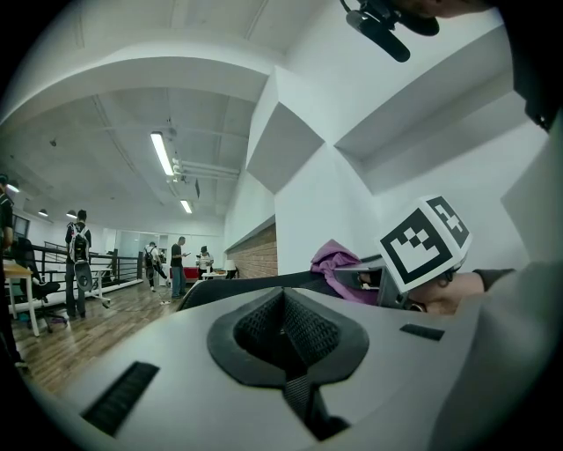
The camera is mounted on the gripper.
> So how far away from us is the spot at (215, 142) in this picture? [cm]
Approximately 208.7cm.
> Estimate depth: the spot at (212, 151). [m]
Close to 2.300m.
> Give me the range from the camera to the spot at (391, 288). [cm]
I'd say 11.6cm.
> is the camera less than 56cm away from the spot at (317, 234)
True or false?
True
